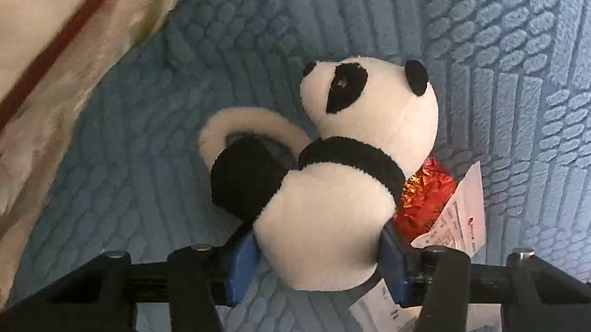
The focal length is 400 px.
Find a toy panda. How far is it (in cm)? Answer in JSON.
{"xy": [318, 217], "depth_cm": 13.2}
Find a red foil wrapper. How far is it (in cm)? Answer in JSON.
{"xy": [429, 188], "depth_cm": 20.1}
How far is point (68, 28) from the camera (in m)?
0.073
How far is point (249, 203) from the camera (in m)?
0.142
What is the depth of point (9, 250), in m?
0.106
